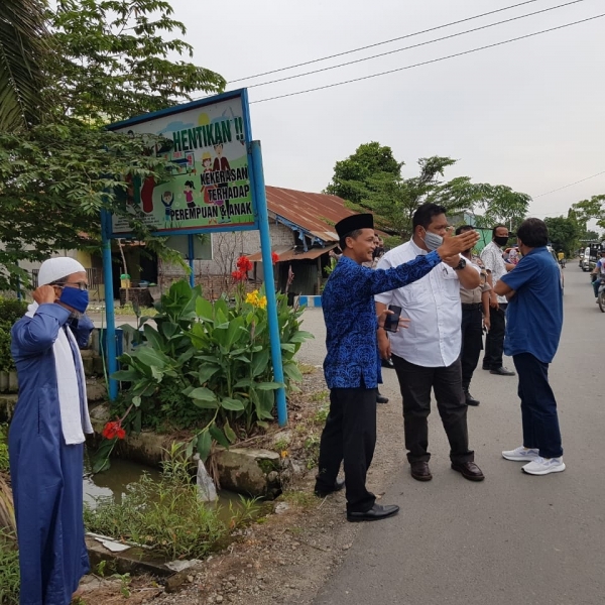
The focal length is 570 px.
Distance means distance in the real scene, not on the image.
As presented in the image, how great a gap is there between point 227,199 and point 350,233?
1.75 metres

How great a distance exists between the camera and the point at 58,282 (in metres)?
2.82

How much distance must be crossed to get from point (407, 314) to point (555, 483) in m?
1.53

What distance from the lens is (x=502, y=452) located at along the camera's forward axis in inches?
176

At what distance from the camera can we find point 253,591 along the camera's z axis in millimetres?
2830

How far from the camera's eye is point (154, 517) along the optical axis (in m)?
3.47

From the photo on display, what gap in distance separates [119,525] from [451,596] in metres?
2.10

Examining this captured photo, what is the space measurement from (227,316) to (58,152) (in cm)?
202

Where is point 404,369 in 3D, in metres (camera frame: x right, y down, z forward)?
(0.72, 0.47, 3.98)

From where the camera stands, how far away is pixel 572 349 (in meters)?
8.92

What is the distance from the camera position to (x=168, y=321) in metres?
5.27

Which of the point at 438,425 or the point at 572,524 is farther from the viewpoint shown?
the point at 438,425

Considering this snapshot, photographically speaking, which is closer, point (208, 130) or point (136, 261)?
point (208, 130)

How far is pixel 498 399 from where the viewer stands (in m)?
6.05

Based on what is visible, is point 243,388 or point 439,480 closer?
point 439,480

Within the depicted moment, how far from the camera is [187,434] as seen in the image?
484 cm

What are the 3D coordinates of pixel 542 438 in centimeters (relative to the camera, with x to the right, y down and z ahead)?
(170, 96, 402)

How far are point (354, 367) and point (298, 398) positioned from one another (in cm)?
253

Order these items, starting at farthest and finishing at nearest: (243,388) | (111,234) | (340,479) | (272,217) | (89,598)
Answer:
(272,217)
(111,234)
(243,388)
(340,479)
(89,598)

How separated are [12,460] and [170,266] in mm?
19514

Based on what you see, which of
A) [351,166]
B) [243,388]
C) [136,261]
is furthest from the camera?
[351,166]

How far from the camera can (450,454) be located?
13.9ft

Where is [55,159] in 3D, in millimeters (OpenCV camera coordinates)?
(-2043, -1182, 4703)
